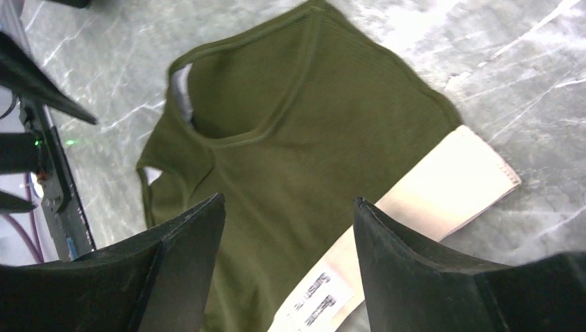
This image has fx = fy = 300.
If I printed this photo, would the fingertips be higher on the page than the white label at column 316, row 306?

Yes

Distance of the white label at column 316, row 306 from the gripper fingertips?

100 millimetres

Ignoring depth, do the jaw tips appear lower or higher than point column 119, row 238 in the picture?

Higher

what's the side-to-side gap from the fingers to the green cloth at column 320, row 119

Right by 19 millimetres

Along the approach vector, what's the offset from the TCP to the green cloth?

64 millimetres

